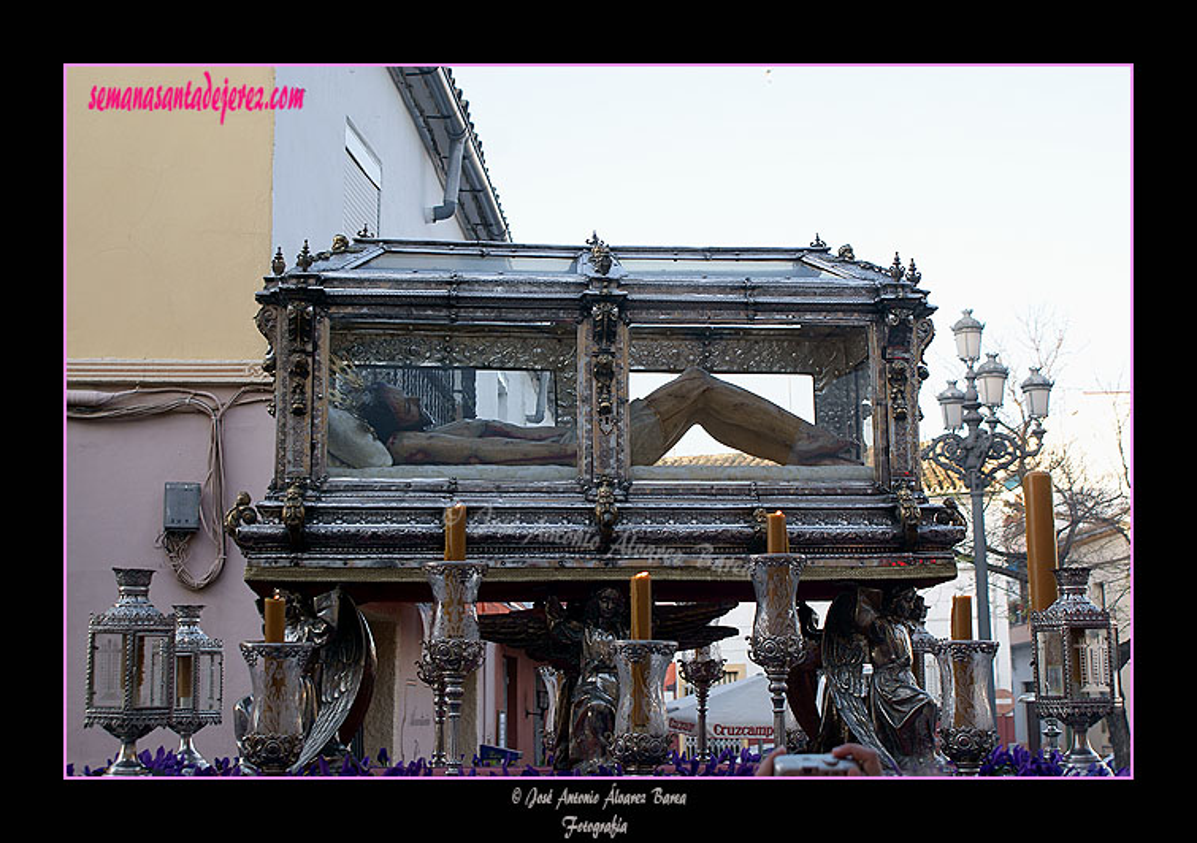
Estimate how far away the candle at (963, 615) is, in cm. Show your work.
Endpoints: (962, 595), (961, 640)
True size ≈ 17.3 cm
Size in the image = √((962 - 961)² + (640 - 595)²) = 45 px
Focal length ≈ 1370 px
Depth = focal length × true size / size in the image = 1370 × 17.3 / 45 = 526.7 cm
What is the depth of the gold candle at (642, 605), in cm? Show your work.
Endpoints: (641, 571), (642, 640)
True size ≈ 23.4 cm
Size in the image = √((642 - 641)² + (640 - 571)²) = 69 px
Depth = focal length × true size / size in the image = 1370 × 23.4 / 69 = 464.6 cm
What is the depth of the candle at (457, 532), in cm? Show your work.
Endpoints: (455, 503), (455, 561)
True size ≈ 21.1 cm
Size in the image = 561 - 503 = 58 px
Depth = focal length × true size / size in the image = 1370 × 21.1 / 58 = 498.4 cm
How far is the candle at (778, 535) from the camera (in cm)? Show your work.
Endpoints: (776, 511), (778, 554)
True size ≈ 16.0 cm
Size in the image = √((778 - 776)² + (554 - 511)²) = 43 px
Depth = focal length × true size / size in the image = 1370 × 16.0 / 43 = 509.8 cm
